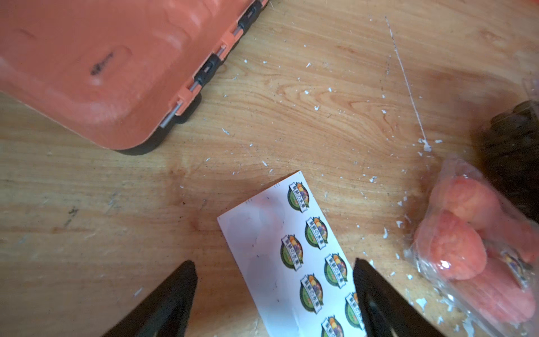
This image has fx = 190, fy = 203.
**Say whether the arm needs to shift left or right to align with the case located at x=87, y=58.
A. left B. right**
A. left

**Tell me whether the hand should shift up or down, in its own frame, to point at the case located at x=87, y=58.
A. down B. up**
B. up

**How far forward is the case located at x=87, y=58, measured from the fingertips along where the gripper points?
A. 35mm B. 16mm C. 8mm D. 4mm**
A. 35mm

